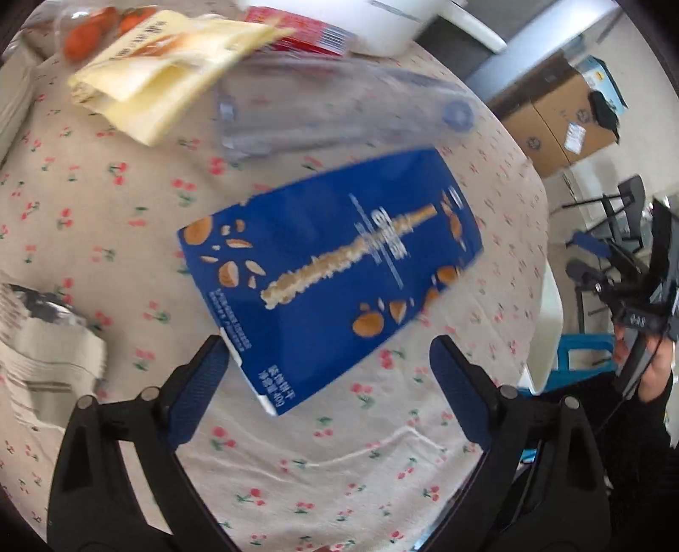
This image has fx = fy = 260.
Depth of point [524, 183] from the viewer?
26.3 centimeters.
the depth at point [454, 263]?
14.0 centimeters.
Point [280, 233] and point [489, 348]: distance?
18.3 centimeters.
